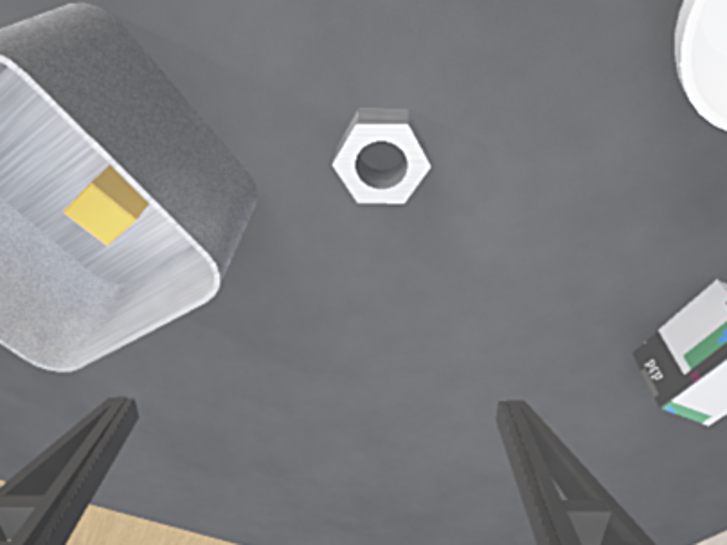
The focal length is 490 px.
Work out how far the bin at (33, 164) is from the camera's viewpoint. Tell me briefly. Maybe 25.4 cm.
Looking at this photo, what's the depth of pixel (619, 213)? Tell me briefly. That's 25.6 cm.
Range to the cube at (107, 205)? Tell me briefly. The depth is 23.6 cm.
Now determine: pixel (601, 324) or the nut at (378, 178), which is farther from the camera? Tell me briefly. Looks like pixel (601, 324).
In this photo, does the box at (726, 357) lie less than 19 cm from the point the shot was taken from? Nope
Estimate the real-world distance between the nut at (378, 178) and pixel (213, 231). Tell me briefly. My estimate is 8.3 cm.
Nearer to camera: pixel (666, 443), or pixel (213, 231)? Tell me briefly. That would be pixel (213, 231).
